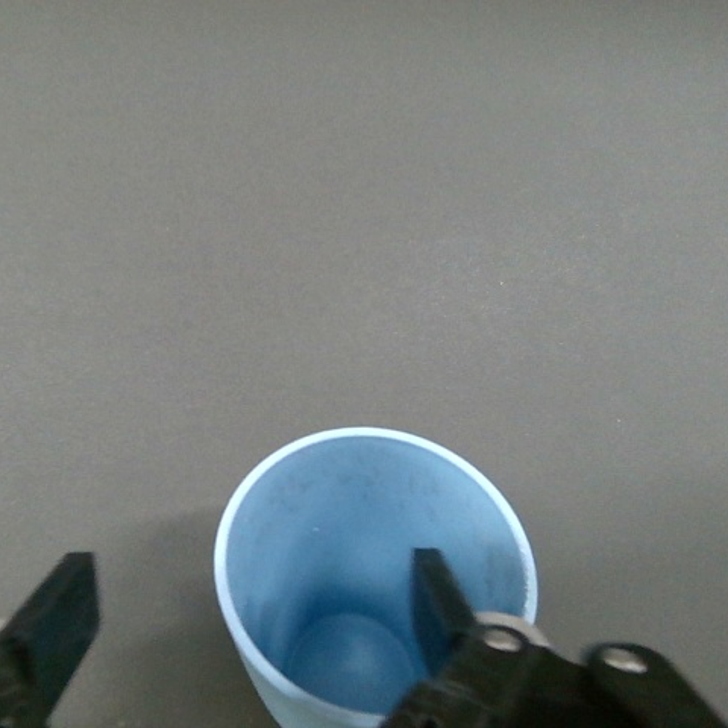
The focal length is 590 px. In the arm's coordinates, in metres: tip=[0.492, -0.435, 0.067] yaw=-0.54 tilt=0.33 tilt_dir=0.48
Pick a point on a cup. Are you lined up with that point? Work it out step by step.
Cup: at (323, 524)
Going straight down, the gripper lands at: (255, 592)
Gap right in the image ≈ 0.022 m
Gap up in the image ≈ 0.017 m
Image right, in the arm's axes = (cos(yaw), sin(yaw)) = (cos(-0.54), sin(-0.54)) = (0.858, -0.514)
Image up, in the arm's axes = (-sin(yaw), cos(yaw)) = (0.514, 0.858)
Move = gap right · image right + gap up · image up = 0.022 · (0.858, -0.514) + 0.017 · (0.514, 0.858) = (0.028, 0.003) m
Goal = tip + move = (0.492, -0.435) + (0.028, 0.003) = (0.520, -0.432) m
Length of the move = √(0.028² + 0.003²) = 0.028 m
Lined up (within 0.02 m)? 0.028 ≥ 0.02, so no
